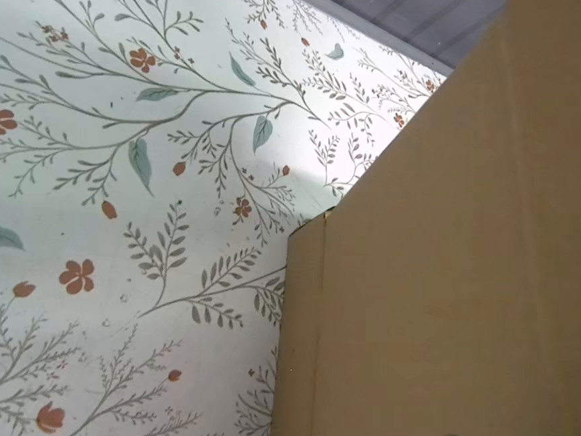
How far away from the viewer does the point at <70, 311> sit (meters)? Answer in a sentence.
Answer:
The range from the camera to the point at <70, 311> is 0.228 meters.
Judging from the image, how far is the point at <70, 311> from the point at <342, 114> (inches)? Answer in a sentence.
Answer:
A string stretched from the point at <70, 311> to the point at <342, 114> would measure 10.3 inches.
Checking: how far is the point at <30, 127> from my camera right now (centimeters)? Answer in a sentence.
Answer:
From the viewpoint of this photo, the point at <30, 127> is 23.9 centimeters away.
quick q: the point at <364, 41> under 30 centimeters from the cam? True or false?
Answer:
False
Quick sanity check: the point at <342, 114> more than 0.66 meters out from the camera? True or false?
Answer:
False
